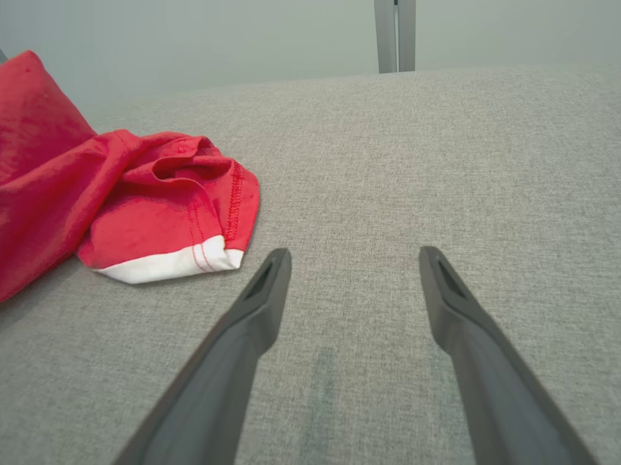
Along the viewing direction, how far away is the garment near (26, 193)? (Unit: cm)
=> Looks like 18.4 cm.
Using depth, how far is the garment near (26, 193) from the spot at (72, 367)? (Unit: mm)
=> Around 97 mm, point to point.
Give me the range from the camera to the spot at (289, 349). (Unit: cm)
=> 14.6 cm, roughly.
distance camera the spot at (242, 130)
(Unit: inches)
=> 11.7 in or so.
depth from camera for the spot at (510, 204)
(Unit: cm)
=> About 17.2 cm.
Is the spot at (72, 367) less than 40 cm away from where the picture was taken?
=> yes
